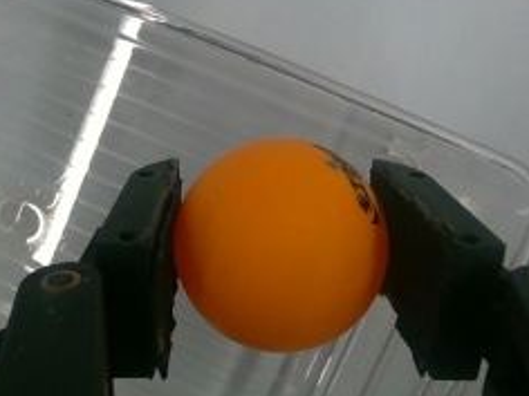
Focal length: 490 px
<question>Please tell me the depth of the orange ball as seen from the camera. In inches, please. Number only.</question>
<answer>2.7</answer>
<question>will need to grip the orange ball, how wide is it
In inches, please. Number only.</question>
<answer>1.3</answer>
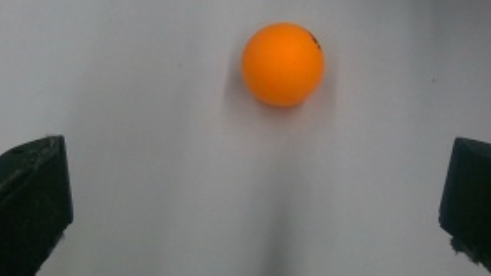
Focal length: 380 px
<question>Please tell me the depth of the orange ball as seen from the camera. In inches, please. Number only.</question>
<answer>6.8</answer>
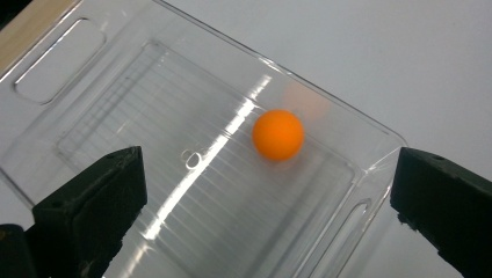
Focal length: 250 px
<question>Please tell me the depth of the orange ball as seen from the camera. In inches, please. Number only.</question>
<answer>7.3</answer>
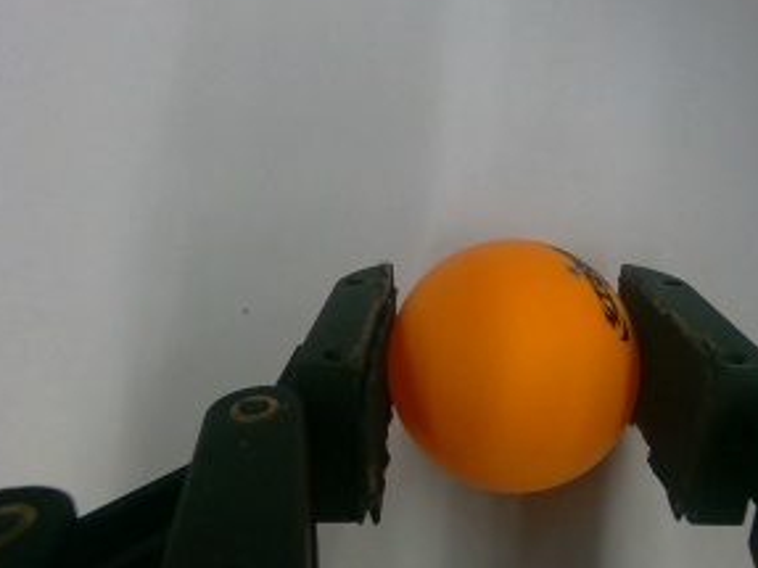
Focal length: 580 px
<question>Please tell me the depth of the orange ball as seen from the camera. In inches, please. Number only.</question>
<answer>2.7</answer>
